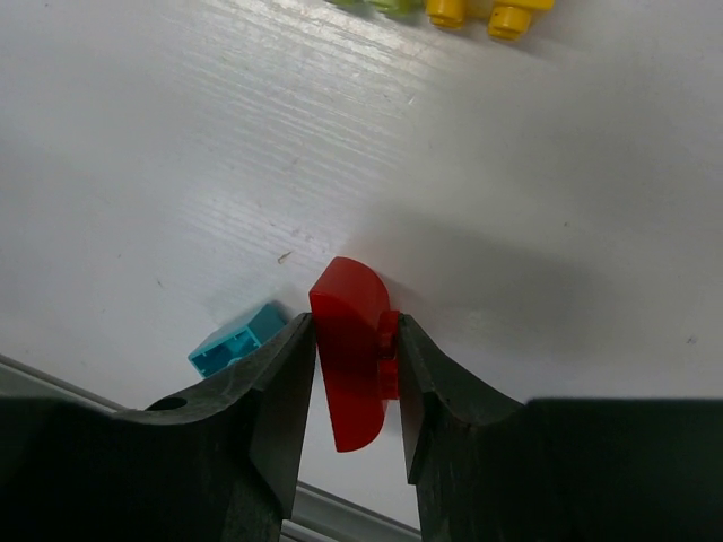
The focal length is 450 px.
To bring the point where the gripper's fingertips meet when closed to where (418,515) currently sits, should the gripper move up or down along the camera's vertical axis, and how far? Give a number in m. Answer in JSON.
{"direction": "down", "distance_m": 0.032}

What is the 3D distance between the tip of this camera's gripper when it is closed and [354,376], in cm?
1.7

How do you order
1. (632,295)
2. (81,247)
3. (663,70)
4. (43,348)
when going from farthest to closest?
(43,348)
(81,247)
(632,295)
(663,70)

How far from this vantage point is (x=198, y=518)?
0.200 ft

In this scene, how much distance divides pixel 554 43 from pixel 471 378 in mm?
99

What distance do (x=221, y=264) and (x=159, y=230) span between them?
2.8cm

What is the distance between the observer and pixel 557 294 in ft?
0.498

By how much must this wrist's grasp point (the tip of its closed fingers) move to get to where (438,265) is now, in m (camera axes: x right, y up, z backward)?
(0.030, 0.020, -0.007)

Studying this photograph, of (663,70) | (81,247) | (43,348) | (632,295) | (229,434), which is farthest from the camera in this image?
(43,348)

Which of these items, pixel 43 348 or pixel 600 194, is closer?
pixel 600 194

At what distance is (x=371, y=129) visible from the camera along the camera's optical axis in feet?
0.473

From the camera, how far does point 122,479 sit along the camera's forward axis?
0.044 metres

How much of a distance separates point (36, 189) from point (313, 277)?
0.393 ft

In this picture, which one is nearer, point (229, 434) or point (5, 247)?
point (229, 434)

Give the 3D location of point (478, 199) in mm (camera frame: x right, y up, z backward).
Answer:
(35, 22, -146)

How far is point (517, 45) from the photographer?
127 millimetres

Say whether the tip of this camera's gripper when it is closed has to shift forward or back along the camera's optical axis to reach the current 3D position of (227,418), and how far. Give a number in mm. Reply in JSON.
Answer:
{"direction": "back", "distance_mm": 83}

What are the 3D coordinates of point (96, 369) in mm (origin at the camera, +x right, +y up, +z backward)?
(-131, -49, -209)

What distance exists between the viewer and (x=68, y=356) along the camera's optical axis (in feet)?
0.688

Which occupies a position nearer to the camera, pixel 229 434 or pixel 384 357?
pixel 229 434

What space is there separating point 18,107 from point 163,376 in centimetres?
12.2

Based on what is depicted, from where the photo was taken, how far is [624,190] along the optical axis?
13.6 centimetres

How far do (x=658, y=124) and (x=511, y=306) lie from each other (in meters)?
0.071

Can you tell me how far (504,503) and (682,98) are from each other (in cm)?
13.1

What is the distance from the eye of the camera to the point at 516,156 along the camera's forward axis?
138 mm

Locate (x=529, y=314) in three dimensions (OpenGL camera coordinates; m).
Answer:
(0.056, -0.017, -0.157)

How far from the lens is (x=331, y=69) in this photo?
14.0 cm
